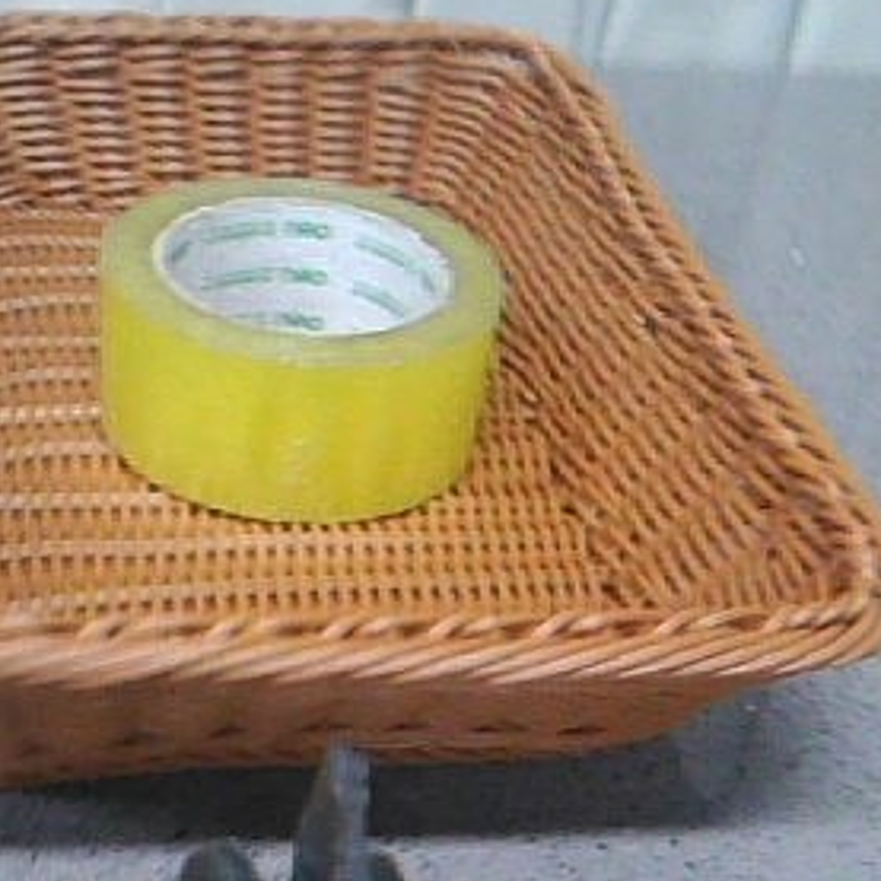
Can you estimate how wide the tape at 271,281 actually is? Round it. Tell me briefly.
The tape at 271,281 has a width of 10 centimeters.

